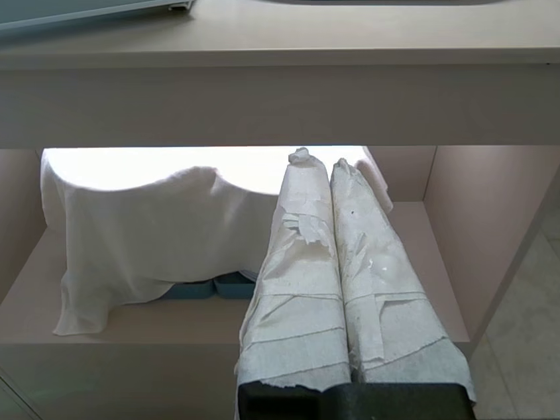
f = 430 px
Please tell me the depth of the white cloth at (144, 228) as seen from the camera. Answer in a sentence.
I'd estimate 651 millimetres.

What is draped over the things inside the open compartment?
A white cloth is draped over them.

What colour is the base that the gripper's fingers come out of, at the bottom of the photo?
The base of the gripper is black.

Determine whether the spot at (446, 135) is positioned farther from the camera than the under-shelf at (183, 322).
no

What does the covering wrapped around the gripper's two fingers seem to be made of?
White tape

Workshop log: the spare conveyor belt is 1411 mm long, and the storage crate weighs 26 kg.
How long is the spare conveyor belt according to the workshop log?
The spare conveyor belt is 1411 mm long.

